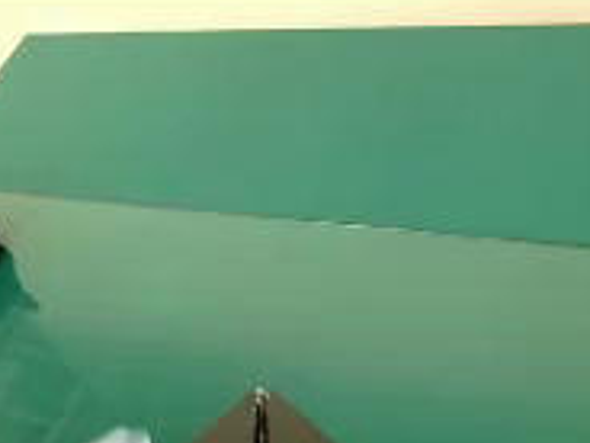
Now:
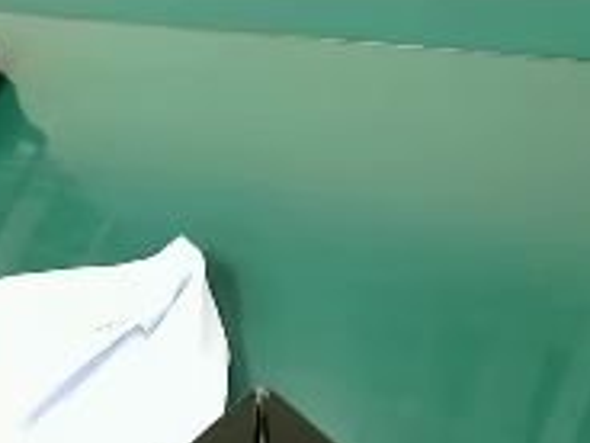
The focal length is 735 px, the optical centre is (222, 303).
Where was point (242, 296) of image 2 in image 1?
out of view
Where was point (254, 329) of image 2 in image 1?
out of view
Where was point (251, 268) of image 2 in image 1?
hidden
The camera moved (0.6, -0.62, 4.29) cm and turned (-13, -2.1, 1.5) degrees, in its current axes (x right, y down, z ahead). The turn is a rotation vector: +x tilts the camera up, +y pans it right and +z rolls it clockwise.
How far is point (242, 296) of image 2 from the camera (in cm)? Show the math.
Match in image 1: out of view, so can't triangulate
Estimated depth ≈ 59.4 cm
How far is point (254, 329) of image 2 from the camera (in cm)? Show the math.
Match in image 1: out of view, so can't triangulate
Estimated depth ≈ 57.7 cm
